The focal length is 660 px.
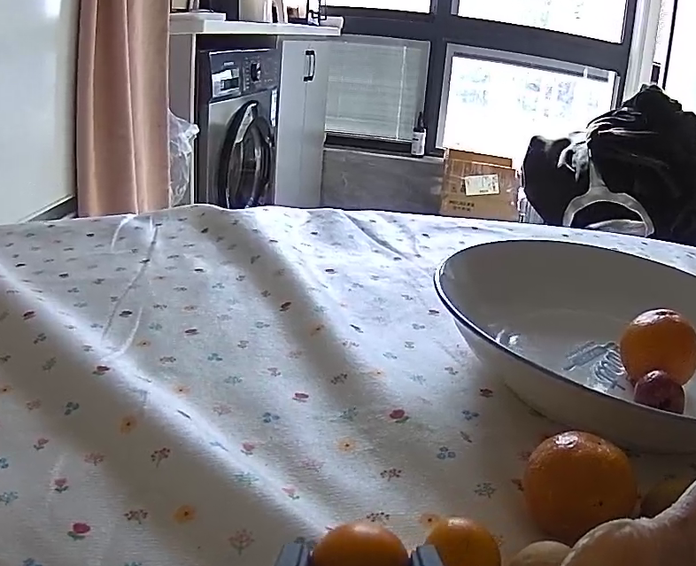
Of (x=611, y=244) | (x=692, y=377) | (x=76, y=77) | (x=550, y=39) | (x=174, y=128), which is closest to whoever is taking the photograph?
(x=692, y=377)

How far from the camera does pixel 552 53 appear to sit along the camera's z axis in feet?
8.553

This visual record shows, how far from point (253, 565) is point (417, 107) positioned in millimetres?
2848

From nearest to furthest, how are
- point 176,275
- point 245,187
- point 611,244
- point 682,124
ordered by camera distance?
point 176,275 < point 611,244 < point 682,124 < point 245,187

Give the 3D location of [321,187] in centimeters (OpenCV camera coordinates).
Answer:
(-11.7, -43.1, 294.1)

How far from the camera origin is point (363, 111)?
291.9 centimetres

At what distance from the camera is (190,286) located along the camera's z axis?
386 mm

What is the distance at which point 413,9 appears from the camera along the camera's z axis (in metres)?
2.724

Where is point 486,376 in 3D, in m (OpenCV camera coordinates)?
(0.067, 0.044, 0.312)

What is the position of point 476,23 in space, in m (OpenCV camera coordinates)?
(0.535, -1.132, 2.646)

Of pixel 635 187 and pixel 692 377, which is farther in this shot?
pixel 635 187

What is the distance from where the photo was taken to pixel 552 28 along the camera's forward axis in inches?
101.50

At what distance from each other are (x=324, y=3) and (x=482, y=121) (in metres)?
0.872

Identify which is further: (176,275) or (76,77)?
(76,77)

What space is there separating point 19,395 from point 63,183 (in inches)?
38.14

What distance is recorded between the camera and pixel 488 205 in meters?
2.491

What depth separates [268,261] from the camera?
1.347ft

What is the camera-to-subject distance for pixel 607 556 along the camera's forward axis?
14.3 cm

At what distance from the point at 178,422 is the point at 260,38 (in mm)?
1935

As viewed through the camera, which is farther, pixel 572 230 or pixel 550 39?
pixel 550 39

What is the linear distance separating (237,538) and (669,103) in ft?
4.338

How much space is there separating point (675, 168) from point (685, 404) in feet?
3.405

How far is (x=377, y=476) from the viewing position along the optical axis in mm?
235
